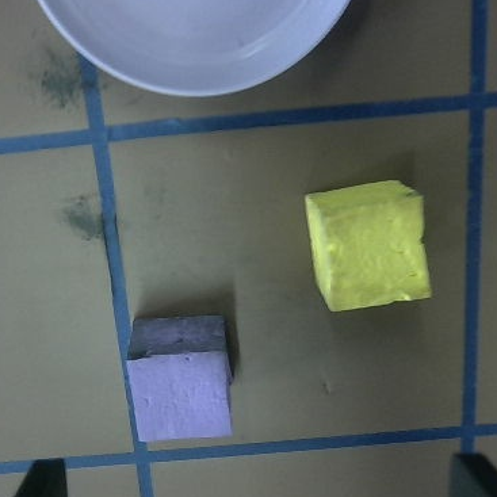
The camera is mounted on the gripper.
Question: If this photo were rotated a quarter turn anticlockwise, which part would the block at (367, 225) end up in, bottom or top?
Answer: Top.

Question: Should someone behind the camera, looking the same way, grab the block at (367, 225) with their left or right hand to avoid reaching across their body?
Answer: Right.

